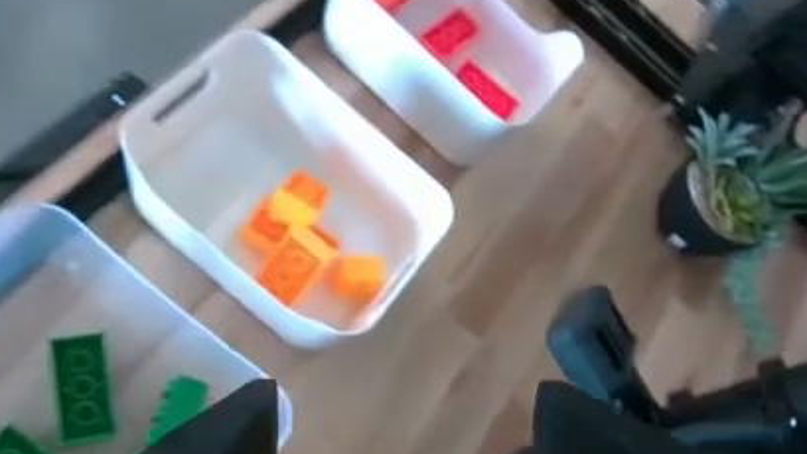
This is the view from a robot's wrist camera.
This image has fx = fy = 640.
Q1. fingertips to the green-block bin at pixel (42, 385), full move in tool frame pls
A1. 8.2 in to the left, 5.0 in down, 10.1 in forward

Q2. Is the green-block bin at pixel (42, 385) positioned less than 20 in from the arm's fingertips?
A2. yes

